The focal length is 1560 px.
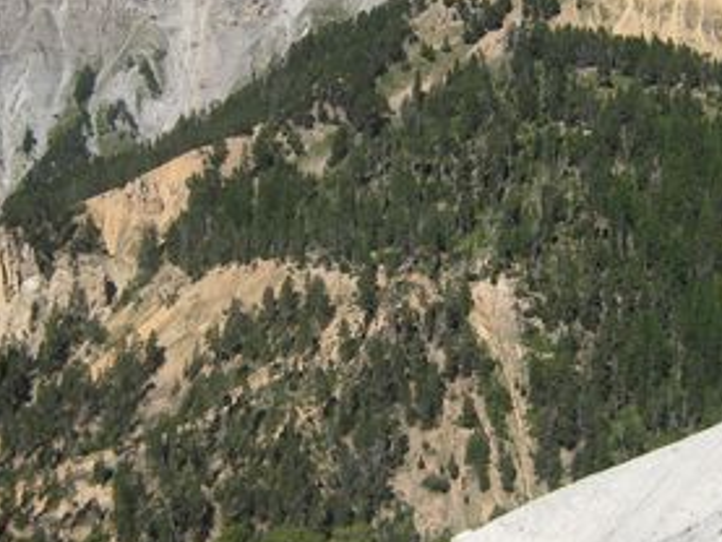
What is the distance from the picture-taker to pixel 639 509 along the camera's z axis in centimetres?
5832

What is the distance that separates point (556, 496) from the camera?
214 feet

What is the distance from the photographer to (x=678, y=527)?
54.3 meters

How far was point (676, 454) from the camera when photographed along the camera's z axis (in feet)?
199
